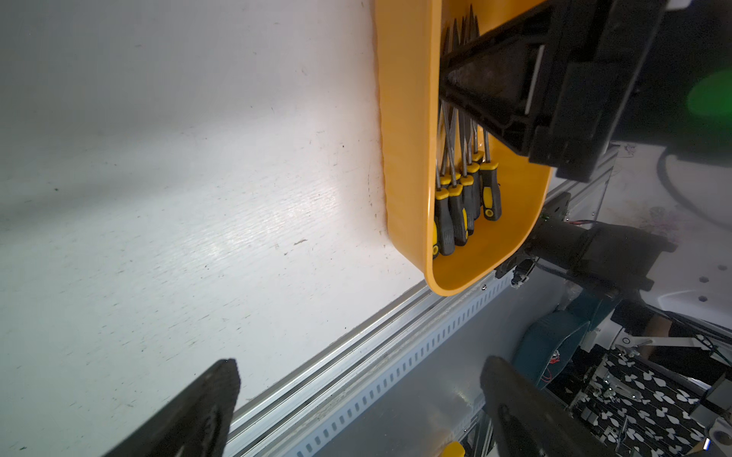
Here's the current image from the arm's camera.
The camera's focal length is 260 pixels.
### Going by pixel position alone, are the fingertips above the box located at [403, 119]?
No.

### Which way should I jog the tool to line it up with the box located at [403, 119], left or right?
Right.

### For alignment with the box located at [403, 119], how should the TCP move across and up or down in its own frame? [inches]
1.0 inches to the right, then 2.8 inches up.

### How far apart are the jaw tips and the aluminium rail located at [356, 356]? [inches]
Around 8.2 inches.

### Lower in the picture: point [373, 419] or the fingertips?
Point [373, 419].

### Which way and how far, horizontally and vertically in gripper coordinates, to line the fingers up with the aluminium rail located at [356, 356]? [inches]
0.3 inches to the left, then 6.4 inches down.

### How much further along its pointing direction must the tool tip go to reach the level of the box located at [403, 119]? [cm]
Around 11.3 centimetres.

